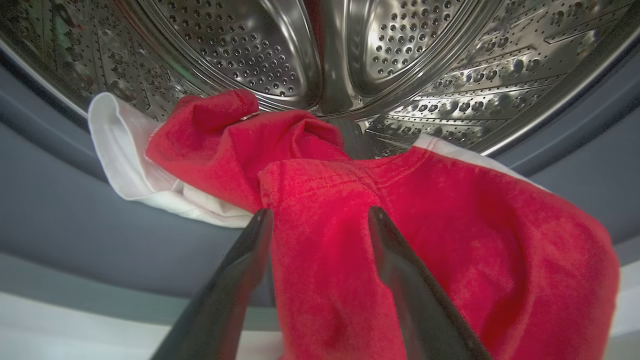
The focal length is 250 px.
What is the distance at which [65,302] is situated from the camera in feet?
0.355

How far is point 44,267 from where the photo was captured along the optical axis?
10.9 cm
